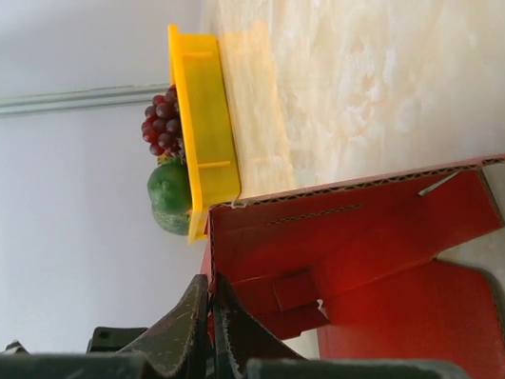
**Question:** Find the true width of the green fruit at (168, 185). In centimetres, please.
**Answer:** About 5.1 centimetres, judging by the image.

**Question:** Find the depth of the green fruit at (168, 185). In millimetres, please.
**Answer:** Approximately 446 millimetres.

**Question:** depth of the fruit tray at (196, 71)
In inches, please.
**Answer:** Its depth is about 18.5 inches.

